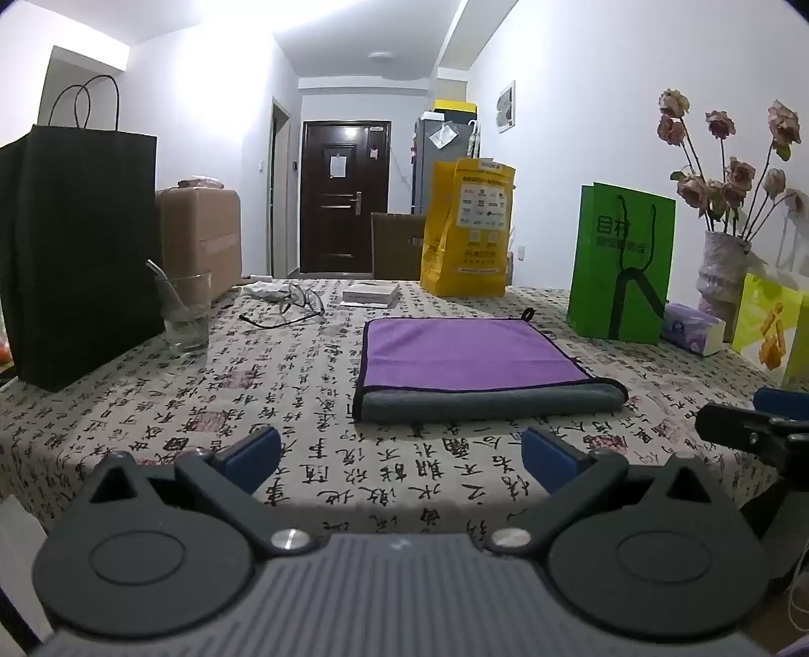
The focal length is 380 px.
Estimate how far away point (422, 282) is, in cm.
89.8
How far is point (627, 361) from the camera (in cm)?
50.5
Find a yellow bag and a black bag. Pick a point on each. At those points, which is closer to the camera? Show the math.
Yellow bag: pixel (464, 256), depth ≈ 79.2 cm
Black bag: pixel (99, 304), depth ≈ 38.3 cm
Depths: 38.3 < 79.2
Closer: black bag
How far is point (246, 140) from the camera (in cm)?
265.7
